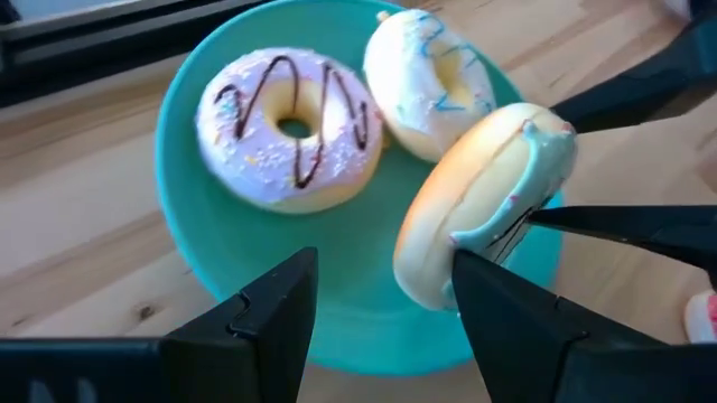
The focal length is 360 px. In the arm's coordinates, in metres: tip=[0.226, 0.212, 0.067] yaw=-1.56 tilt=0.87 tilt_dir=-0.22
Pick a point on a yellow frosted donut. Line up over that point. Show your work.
Yellow frosted donut: at (482, 204)
Where the gripper would land: (388, 273)
Offset right in the picture ≈ 0.018 m
Offset up in the picture ≈ 0.013 m
Picture right, in the arm's axes = (cos(yaw), sin(yaw)) = (cos(-1.56), sin(-1.56)) = (0.011, -1.000)
Picture up, in the arm's axes = (-sin(yaw), cos(yaw)) = (1.000, 0.011)
Move = offset right · picture right + offset up · picture up = 0.018 · (0.011, -1.000) + 0.013 · (1.000, 0.011) = (0.013, -0.018) m
Target = tip + move = (0.226, 0.212) + (0.013, -0.018) = (0.239, 0.194) m
Length of the move = √(0.013² + (-0.018)²) = 0.022 m
Lined up to begin with (within 0.02 m)? 0.022 ≥ 0.02, so no
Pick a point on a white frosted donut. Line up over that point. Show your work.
White frosted donut: at (431, 81)
Where the gripper would land: (388, 273)
Offset right in the picture ≈ 0.025 m
Offset up in the picture ≈ 0.094 m
Picture right, in the arm's axes = (cos(yaw), sin(yaw)) = (cos(-1.56), sin(-1.56)) = (0.011, -1.000)
Picture up, in the arm's axes = (-sin(yaw), cos(yaw)) = (1.000, 0.011)
Move = offset right · picture right + offset up · picture up = 0.025 · (0.011, -1.000) + 0.094 · (1.000, 0.011) = (0.094, -0.024) m
Target = tip + move = (0.226, 0.212) + (0.094, -0.024) = (0.320, 0.188) m
Length of the move = √(0.094² + (-0.024)²) = 0.097 m
Lined up to begin with (within 0.02 m)? 0.097 ≥ 0.02, so no
